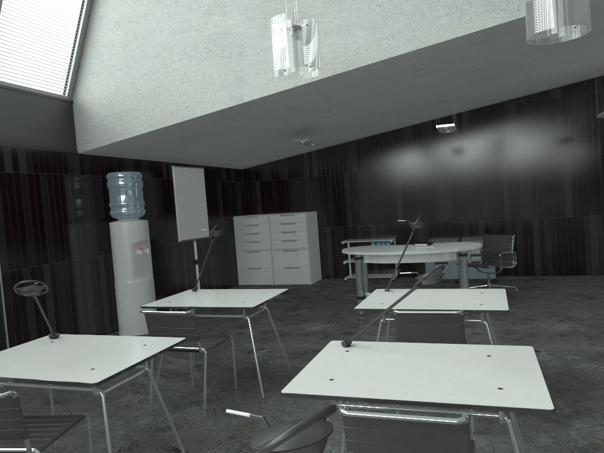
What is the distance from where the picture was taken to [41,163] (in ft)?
16.5

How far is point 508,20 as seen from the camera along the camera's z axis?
13.6 ft

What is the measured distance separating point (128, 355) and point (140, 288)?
3.30 meters

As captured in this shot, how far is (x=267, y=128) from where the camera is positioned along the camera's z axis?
20.5 feet

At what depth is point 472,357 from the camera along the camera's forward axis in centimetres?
216

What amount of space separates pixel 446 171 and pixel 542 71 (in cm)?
223

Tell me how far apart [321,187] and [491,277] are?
3071mm

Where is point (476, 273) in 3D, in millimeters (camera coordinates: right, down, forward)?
(2542, 682, 7604)

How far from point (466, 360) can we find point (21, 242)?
4176 millimetres

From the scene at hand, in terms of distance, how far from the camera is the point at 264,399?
3616 millimetres

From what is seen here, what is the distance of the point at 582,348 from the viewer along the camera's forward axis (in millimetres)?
4268

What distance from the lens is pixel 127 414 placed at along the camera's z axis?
3.49 meters

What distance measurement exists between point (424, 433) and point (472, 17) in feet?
12.0

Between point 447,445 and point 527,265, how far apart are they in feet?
23.0

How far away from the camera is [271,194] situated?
9156 mm

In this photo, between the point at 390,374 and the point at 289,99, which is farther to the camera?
the point at 289,99

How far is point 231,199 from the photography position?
29.0ft

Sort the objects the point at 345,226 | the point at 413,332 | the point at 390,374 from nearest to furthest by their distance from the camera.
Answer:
the point at 390,374, the point at 413,332, the point at 345,226

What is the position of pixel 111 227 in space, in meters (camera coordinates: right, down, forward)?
(-2.06, 0.02, 5.65)

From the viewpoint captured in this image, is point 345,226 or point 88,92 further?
point 345,226

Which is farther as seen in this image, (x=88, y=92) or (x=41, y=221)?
(x=88, y=92)

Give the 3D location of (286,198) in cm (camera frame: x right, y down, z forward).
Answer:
(-26, -49, 907)

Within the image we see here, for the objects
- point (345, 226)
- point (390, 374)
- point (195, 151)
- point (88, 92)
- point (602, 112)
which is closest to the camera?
point (390, 374)
